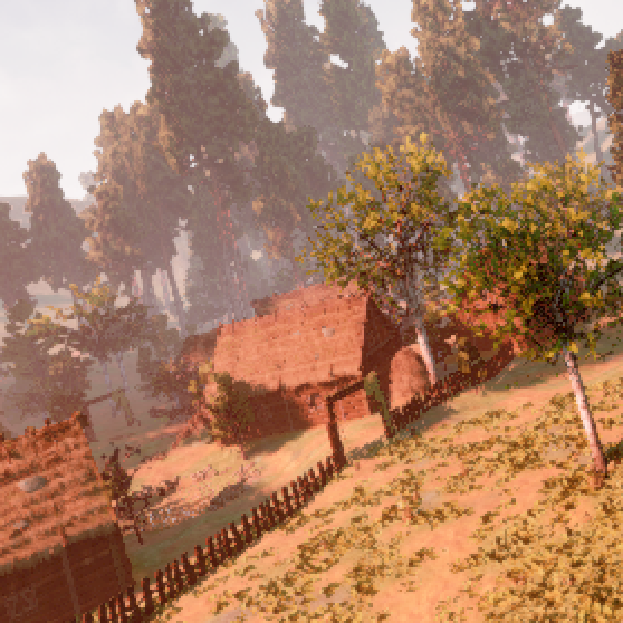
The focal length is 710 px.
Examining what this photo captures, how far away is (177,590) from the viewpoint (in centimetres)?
3095

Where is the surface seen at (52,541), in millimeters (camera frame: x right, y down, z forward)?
(-10808, 9697, 36519)

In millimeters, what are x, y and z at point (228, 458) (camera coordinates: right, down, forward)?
(-4992, 9654, 53421)

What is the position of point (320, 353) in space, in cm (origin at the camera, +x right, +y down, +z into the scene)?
(109, 270, 5219)

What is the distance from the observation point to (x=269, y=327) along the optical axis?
56.2 meters

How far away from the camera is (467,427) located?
37.1 meters

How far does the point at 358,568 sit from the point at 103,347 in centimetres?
5572

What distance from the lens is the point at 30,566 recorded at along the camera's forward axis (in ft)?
119

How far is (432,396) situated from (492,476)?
48.3 feet

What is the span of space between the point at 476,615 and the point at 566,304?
912 cm

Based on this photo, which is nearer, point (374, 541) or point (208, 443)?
point (374, 541)

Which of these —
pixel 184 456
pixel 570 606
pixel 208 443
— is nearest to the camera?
pixel 570 606

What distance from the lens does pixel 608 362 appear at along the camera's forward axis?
44209 mm

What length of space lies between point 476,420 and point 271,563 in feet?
44.2

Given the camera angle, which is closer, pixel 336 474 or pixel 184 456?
pixel 336 474

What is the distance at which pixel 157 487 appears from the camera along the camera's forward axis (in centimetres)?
5231

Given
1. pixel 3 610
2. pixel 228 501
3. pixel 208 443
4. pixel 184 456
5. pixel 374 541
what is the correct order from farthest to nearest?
pixel 184 456 → pixel 208 443 → pixel 228 501 → pixel 3 610 → pixel 374 541

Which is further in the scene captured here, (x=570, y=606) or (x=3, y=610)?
(x=3, y=610)

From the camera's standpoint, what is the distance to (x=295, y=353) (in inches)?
2092

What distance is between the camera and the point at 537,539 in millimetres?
22243

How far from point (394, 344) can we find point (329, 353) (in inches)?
276

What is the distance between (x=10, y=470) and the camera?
38574 mm

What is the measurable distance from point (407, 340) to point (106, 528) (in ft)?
93.2
